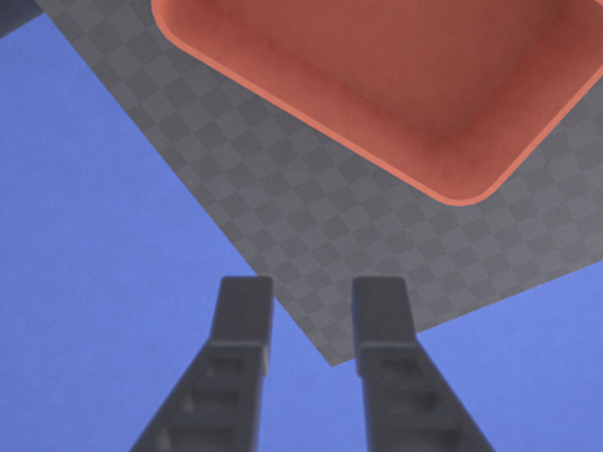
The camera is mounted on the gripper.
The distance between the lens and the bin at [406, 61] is 0.288 meters.
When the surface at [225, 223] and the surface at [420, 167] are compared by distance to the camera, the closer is the surface at [420, 167].
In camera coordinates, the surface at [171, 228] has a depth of 1.329 meters.
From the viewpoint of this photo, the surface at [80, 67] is 1.142 meters away.
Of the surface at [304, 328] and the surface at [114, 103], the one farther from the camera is the surface at [114, 103].
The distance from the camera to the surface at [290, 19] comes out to 0.280 meters.
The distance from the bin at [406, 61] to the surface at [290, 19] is 0.058 meters.
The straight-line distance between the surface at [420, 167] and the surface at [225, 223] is 0.127 meters.
